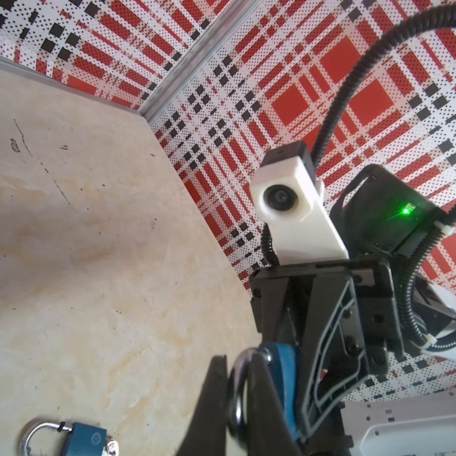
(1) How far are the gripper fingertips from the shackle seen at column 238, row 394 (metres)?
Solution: 0.017 metres.
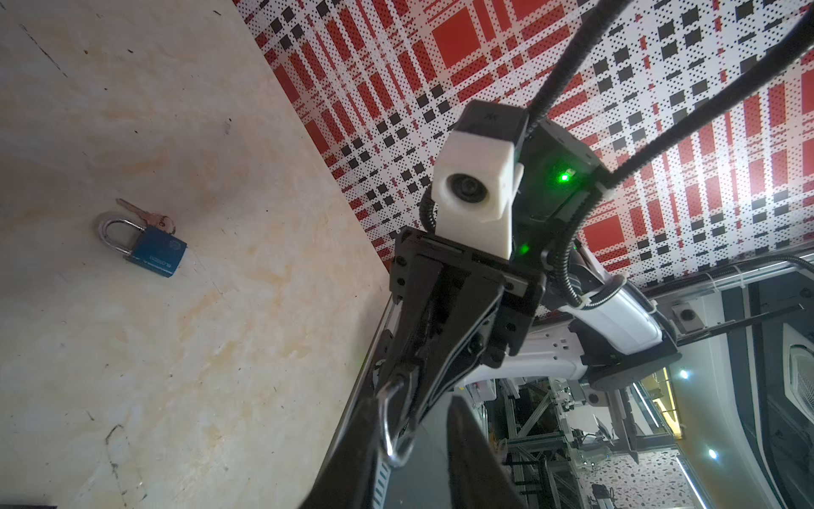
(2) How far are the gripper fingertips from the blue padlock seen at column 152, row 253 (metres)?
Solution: 0.296 metres.
